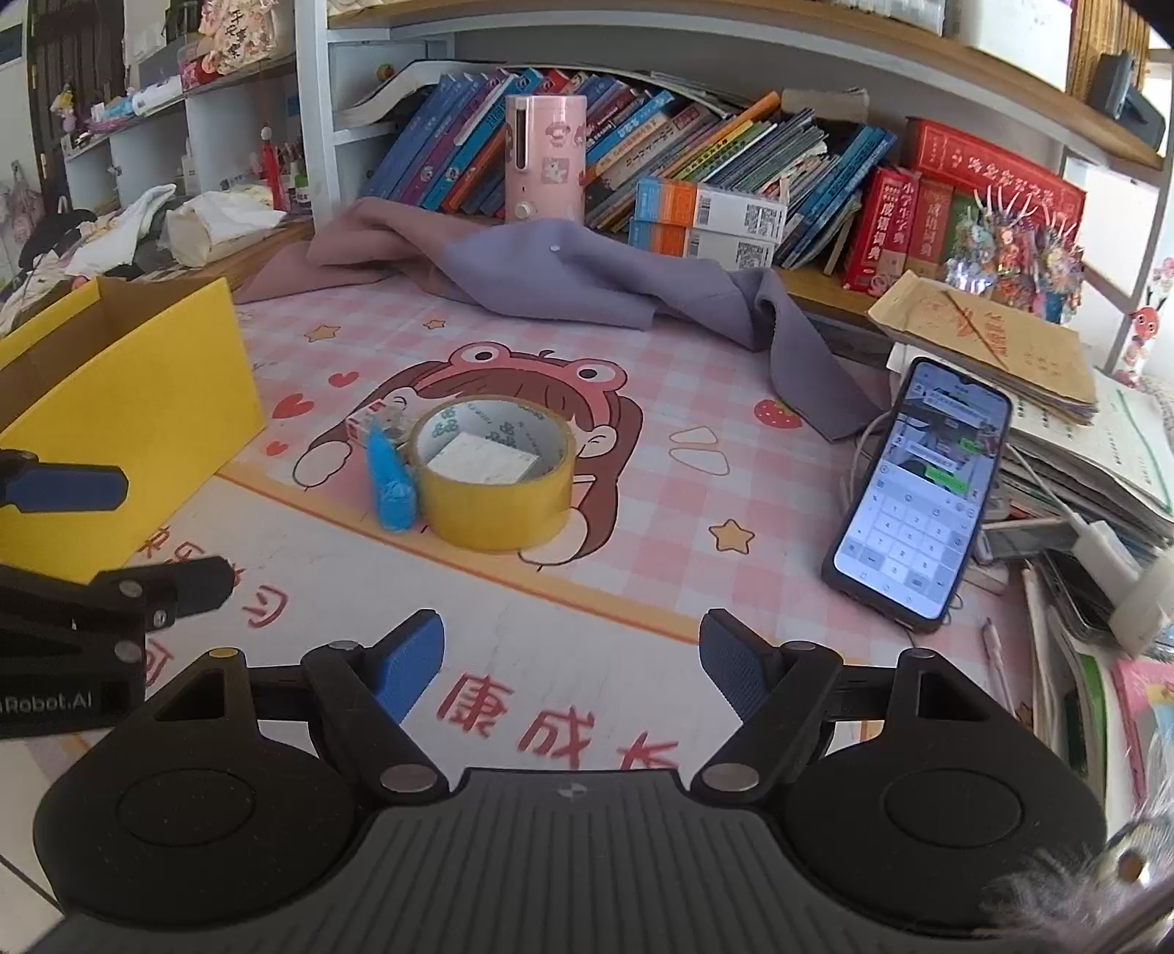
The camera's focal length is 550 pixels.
Should a centred tool travel away from or towards the right side of the frame to grab the yellow cardboard box @ column 136, row 379?
1. towards 2. away from
-> 2
Does moving the yellow cardboard box @ column 136, row 379 to the image centre require increasing its x-coordinate?
1. yes 2. no
-> 1
If the yellow tape roll is tapped gently on its left side as the camera sees it, so it shifts a bit, are the phone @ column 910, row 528 and the yellow tape roll further apart or closer together afterwards?
1. further apart 2. closer together
-> 2
